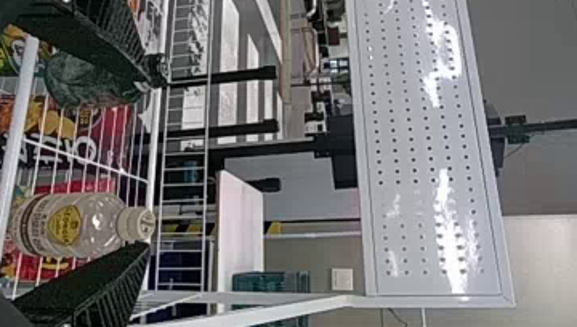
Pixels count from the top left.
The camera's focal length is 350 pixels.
The camera depth at the surface at column 396, row 193 is 0.49 m.
Going straight from the surface at column 319, row 146 to the surface at column 234, row 249 covers 0.54 m.
The camera depth at the surface at column 238, row 254 is 1.36 m.
Looking through the camera, the surface at column 319, row 146 is about 1.47 m away.
The surface at column 234, row 249 appears at a camera distance of 1.33 m.
The camera sees the surface at column 278, row 231 at a depth of 2.16 m.
